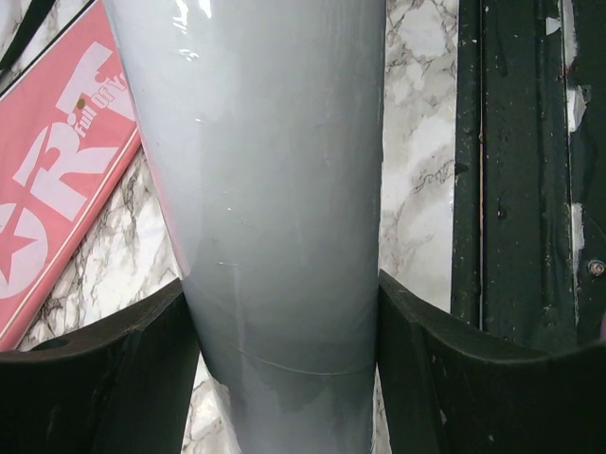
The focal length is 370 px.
### Determine whether pixel <20, 86> is positioned farther from the camera than pixel <306, 240>.
[a] Yes
[b] No
a

### Which is closer: pixel <347, 46>, pixel <84, 55>?
[a] pixel <347, 46>
[b] pixel <84, 55>
a

### Is pixel <150, 338> more than 2 in from where the picture was taken?
[a] Yes
[b] No
a

### Distance, pixel <306, 240> to pixel <150, 338>?
[a] 1.2 in
[b] 2.8 in
[c] 4.2 in
[d] 1.8 in
d

### Depth estimate for pixel <571, 103>, please.
[a] 5.9 in
[b] 11.6 in
b

### How far is pixel <347, 46> to pixel <571, 103>?
[a] 7.6 in
[b] 32.3 in
[c] 12.3 in
[d] 19.9 in
c

### Pixel <170, 197> — depth?
[a] 2.0 in
[b] 5.6 in
[c] 3.3 in
[d] 9.2 in
c

